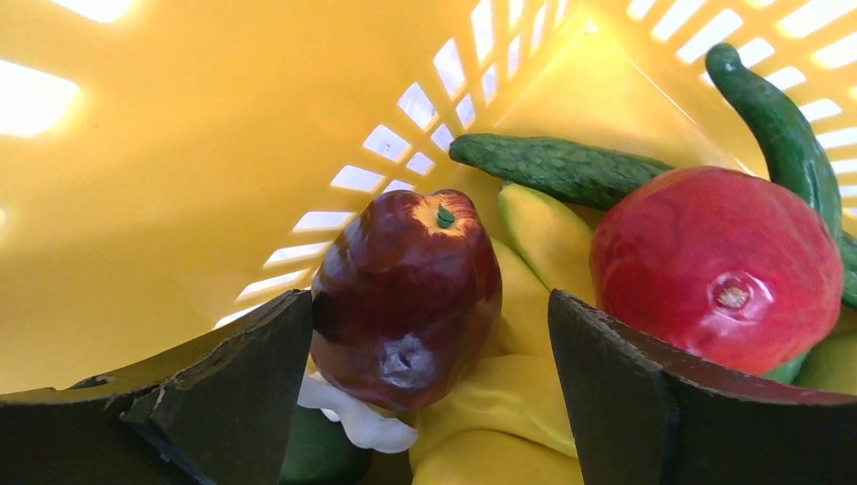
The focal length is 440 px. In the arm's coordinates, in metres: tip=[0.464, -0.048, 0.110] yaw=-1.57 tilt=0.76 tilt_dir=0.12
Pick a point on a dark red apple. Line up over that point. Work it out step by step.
Dark red apple: at (405, 283)
Spot straight below the gripper: (431, 306)
Gap right in the image: about -0.007 m
Gap up in the image: about 0.011 m
Image right, in the arm's axes = (cos(yaw), sin(yaw)) = (cos(-1.57), sin(-1.57)) = (0.001, -1.000)
Image up, in the arm's axes = (-sin(yaw), cos(yaw)) = (1.000, 0.001)
Move = gap right * image right + gap up * image up = -0.007 * (0.001, -1.000) + 0.011 * (1.000, 0.001) = (0.011, 0.007) m
Target = tip + move = (0.464, -0.048) + (0.011, 0.007) = (0.475, -0.041) m
Length of the move = sqrt(0.011^2 + 0.007^2) = 0.013 m
Already lined up (within 0.02 m)? 0.013 < 0.02, so yes
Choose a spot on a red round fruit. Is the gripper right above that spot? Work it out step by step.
Red round fruit: at (716, 262)
Spot straight below the gripper: (431, 306)
Gap right in the image: about 0.086 m
Gap up in the image: about 0.019 m
Image right, in the arm's axes = (cos(yaw), sin(yaw)) = (cos(-1.57), sin(-1.57)) = (0.001, -1.000)
Image up, in the arm's axes = (-sin(yaw), cos(yaw)) = (1.000, 0.001)
Move = gap right * image right + gap up * image up = 0.086 * (0.001, -1.000) + 0.019 * (1.000, 0.001) = (0.019, -0.086) m
Target = tip + move = (0.464, -0.048) + (0.019, -0.086) = (0.483, -0.134) m
Length of the move = sqrt(0.019^2 + (-0.086)^2) = 0.088 m
Lined up (within 0.02 m)? 0.088 >= 0.02, so no
